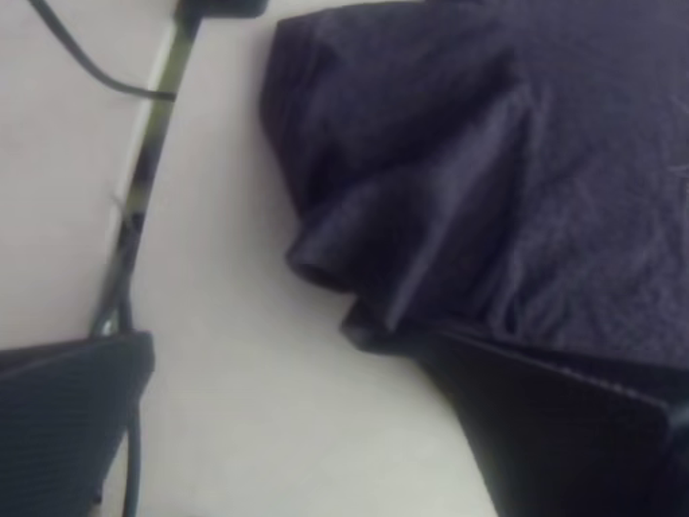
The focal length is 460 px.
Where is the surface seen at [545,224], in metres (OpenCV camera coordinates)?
(0.097, -0.015, 0.208)

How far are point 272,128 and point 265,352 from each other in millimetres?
105

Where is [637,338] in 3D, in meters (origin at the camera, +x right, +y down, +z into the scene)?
(0.152, 0.043, 0.203)

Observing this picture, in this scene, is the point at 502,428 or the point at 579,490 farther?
the point at 502,428

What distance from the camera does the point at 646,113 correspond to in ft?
0.714

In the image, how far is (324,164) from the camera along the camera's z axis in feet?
0.670

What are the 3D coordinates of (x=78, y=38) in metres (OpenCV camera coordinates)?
(-0.168, -0.140, 0.235)

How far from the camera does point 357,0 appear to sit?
9.07 inches

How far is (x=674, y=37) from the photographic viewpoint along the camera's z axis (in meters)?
0.225

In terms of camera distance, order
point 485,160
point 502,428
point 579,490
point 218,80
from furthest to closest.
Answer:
point 218,80, point 485,160, point 502,428, point 579,490

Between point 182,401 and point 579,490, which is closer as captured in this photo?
point 579,490

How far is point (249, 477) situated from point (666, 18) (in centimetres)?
37.6

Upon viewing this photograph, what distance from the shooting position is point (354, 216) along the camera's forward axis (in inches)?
7.53

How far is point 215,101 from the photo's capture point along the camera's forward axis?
0.735 ft

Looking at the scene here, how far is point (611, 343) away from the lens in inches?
7.98

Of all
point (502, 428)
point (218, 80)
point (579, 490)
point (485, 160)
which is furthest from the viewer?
point (218, 80)

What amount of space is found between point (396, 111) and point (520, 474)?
17.4cm

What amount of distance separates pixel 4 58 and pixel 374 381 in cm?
31.9

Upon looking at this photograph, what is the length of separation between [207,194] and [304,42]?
9.0cm

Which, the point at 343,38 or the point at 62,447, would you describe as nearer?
the point at 62,447

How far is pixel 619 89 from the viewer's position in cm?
21.9

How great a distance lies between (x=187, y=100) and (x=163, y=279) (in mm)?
95

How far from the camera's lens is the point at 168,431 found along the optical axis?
0.203 meters
